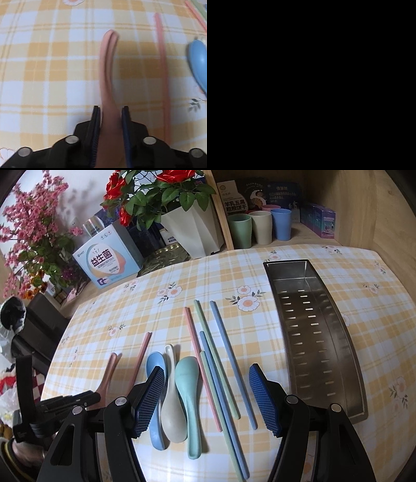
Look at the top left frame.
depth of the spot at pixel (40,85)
The spot at pixel (40,85) appears at a camera distance of 155 mm.
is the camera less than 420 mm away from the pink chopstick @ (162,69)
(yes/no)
Yes.
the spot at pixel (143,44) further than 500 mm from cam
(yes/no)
No.
